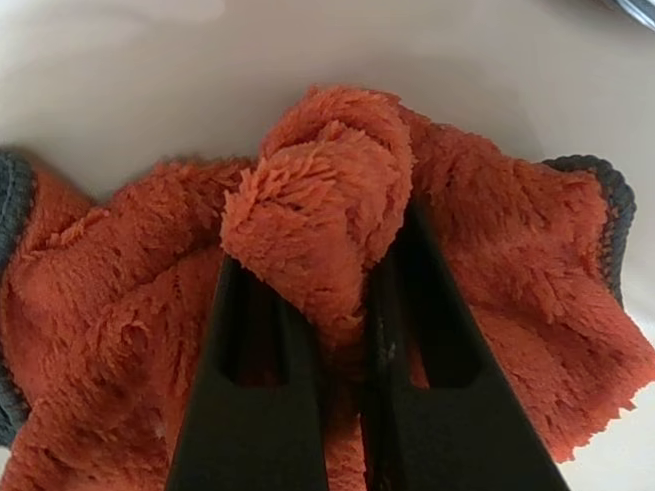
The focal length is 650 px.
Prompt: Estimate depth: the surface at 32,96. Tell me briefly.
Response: The surface at 32,96 lies at roughly 0.127 m from the camera.

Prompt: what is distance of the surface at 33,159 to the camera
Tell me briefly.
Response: In camera coordinates, the surface at 33,159 has a depth of 0.133 m.

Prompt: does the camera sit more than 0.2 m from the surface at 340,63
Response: No.

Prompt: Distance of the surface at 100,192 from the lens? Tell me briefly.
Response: The surface at 100,192 has a depth from the camera of 0.136 m.

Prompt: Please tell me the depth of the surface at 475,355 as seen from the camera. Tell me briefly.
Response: In camera coordinates, the surface at 475,355 has a depth of 0.090 m.

